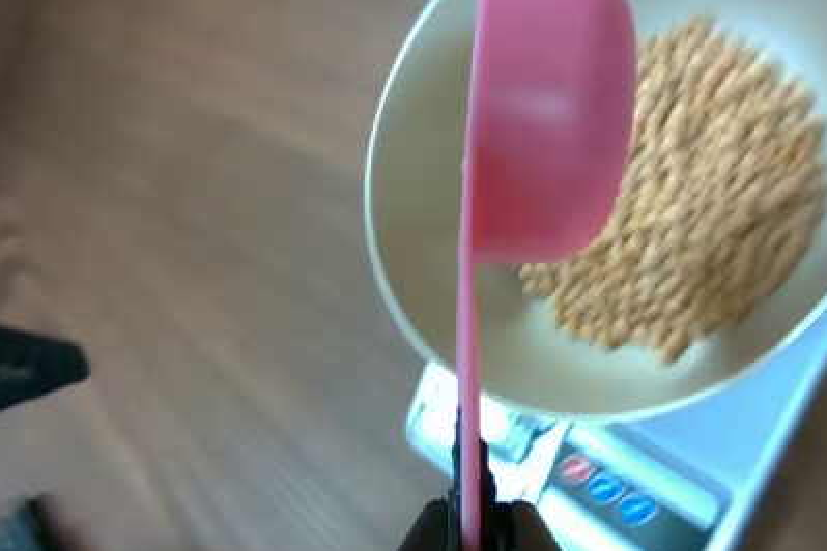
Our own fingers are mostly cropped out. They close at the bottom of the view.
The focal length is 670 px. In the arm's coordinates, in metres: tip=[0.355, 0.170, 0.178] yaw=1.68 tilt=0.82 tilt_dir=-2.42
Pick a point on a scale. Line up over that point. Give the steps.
Scale: at (643, 487)
Where the gripper would land: (731, 474)
Error right in the picture ≈ -0.034 m
Error up in the picture ≈ -0.006 m
Picture right, in the arm's axes = (cos(yaw), sin(yaw)) = (cos(1.68), sin(1.68)) = (-0.109, 0.994)
Picture up, in the arm's axes = (-sin(yaw), cos(yaw)) = (-0.994, -0.109)
Move = error right × picture right + error up × picture up = -0.034 × (-0.109, 0.994) + (-0.006) × (-0.994, -0.109) = (0.010, -0.033) m
New position = tip + move = (0.355, 0.170) + (0.010, -0.033) = (0.365, 0.137) m
Length of the move = √(0.010² + (-0.033)²) = 0.034 m
Lined up already (within 0.02 m)? 0.034 ≥ 0.02, so no
